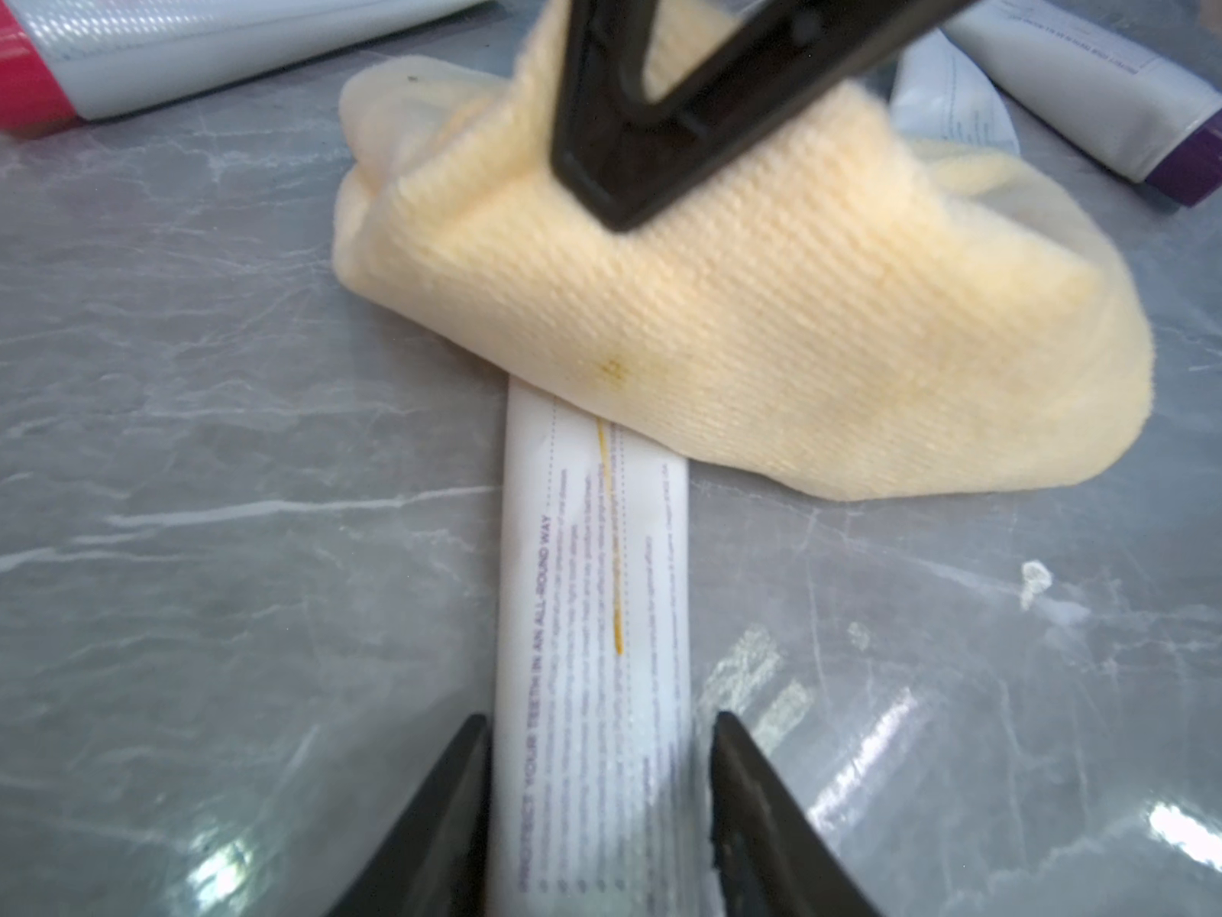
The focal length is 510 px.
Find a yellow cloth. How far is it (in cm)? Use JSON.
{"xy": [868, 322], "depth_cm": 8.1}
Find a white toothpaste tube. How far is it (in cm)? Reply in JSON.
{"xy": [598, 810], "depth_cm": 8.4}
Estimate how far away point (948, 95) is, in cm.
19.1
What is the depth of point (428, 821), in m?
0.069
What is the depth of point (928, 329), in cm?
8.2
